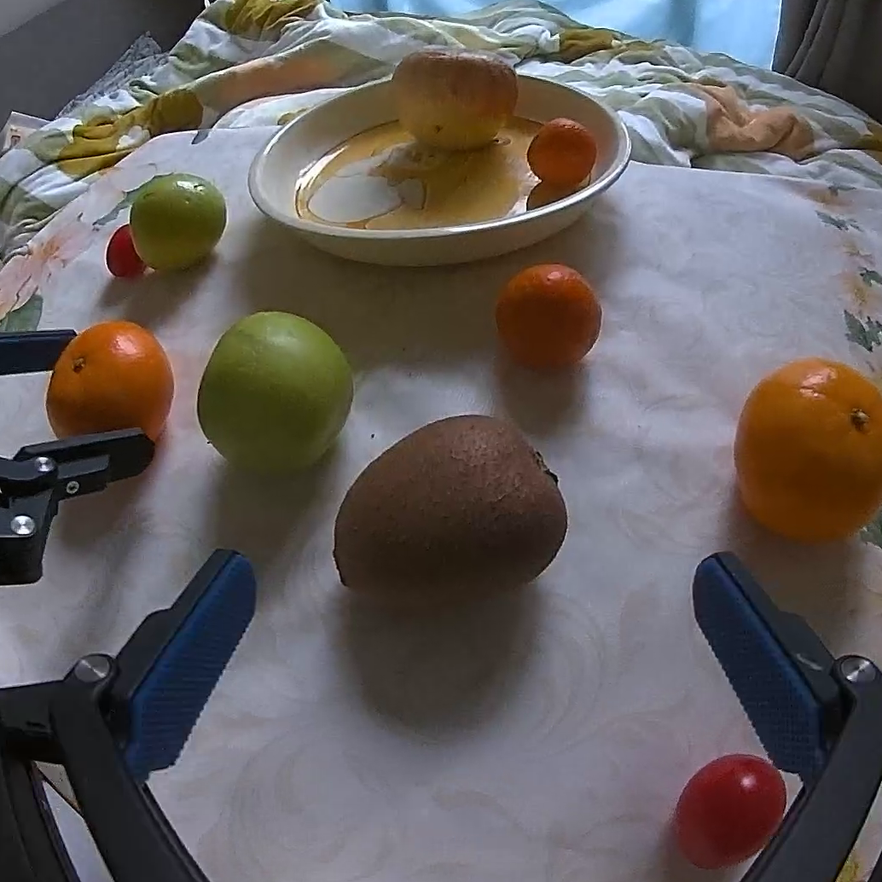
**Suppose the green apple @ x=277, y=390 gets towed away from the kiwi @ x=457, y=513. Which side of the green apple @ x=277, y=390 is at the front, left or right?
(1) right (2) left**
(2) left

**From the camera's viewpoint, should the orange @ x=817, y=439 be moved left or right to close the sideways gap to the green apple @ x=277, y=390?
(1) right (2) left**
(2) left

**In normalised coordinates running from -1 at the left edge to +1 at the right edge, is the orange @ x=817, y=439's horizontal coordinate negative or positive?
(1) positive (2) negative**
(1) positive

